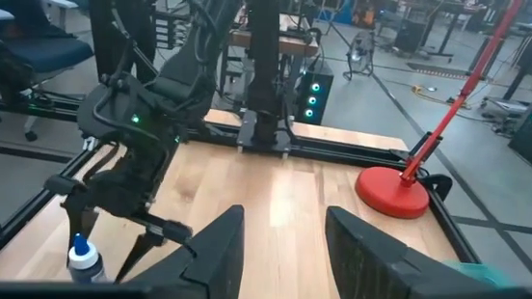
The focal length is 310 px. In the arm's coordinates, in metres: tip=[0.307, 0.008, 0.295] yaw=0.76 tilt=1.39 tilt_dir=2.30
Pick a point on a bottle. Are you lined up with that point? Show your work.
Bottle: at (86, 265)
Spot straight below the gripper: below the image
Offset right in the image ≈ -0.170 m
Offset up in the image ≈ 0.157 m
Image right, in the arm's axes = (cos(yaw), sin(yaw)) = (cos(0.76), sin(0.76)) = (0.725, 0.689)
Image up, in the arm's axes = (-sin(yaw), cos(yaw)) = (-0.689, 0.725)
Move = offset right · image right + offset up · image up = -0.170 · (0.725, 0.689) + 0.157 · (-0.689, 0.725) = (-0.231, -0.003) m
New position = tip + move = (0.307, 0.008) + (-0.231, -0.003) = (0.076, 0.005) m
Distance to move = √((-0.231)² + (-0.003)²) = 0.231 m
Lined up (within 0.02 m)? 0.231 ≥ 0.02, so no
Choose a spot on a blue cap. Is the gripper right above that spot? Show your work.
Blue cap: at (81, 247)
Spot straight below the gripper: below the image
Offset right in the image ≈ -0.181 m
Offset up in the image ≈ 0.174 m
Image right, in the arm's axes = (cos(yaw), sin(yaw)) = (cos(0.76), sin(0.76)) = (0.725, 0.689)
Image up, in the arm's axes = (-sin(yaw), cos(yaw)) = (-0.689, 0.725)
Move = offset right · image right + offset up · image up = -0.181 · (0.725, 0.689) + 0.174 · (-0.689, 0.725) = (-0.251, 0.001) m
New position = tip + move = (0.307, 0.008) + (-0.251, 0.001) = (0.056, 0.009) m
Distance to move = √((-0.251)² + 0.001²) = 0.251 m
Lined up (within 0.02 m)? 0.251 ≥ 0.02, so no
